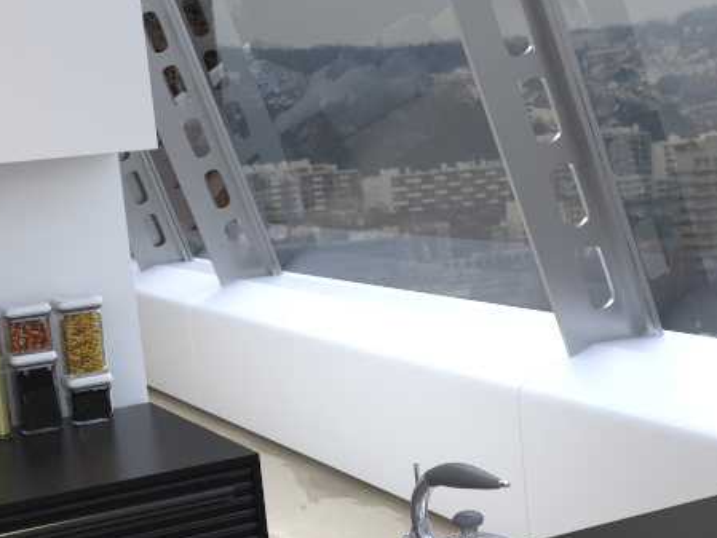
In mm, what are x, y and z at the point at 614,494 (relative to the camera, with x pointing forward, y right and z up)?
(4186, 767, -675)

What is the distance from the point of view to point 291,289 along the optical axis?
7.17 m

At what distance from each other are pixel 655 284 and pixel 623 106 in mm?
632

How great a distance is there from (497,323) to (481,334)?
0.12 m

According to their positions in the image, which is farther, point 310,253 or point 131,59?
point 310,253

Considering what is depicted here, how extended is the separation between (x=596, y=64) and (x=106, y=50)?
1713 millimetres

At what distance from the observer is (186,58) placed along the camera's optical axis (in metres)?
7.67

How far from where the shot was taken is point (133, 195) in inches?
365

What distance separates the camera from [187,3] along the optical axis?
7.38 metres

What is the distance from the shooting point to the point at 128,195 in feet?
30.1

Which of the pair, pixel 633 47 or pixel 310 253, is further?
pixel 310 253

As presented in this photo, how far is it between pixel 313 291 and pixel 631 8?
3.13 m

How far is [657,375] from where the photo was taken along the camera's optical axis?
14.0ft

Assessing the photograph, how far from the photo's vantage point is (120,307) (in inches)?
148

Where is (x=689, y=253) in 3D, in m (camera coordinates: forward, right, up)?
(4.41, 1.04, 0.05)

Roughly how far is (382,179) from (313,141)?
621 millimetres

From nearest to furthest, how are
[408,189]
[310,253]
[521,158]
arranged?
[521,158], [408,189], [310,253]

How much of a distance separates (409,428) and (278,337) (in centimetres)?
132

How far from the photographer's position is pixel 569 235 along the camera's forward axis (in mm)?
4662

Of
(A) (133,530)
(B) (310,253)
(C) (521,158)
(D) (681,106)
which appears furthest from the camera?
(B) (310,253)

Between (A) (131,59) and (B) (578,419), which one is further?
(B) (578,419)

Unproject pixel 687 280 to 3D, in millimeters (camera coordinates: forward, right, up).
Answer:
(4480, 1051, -35)

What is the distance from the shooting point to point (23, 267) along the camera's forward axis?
144 inches
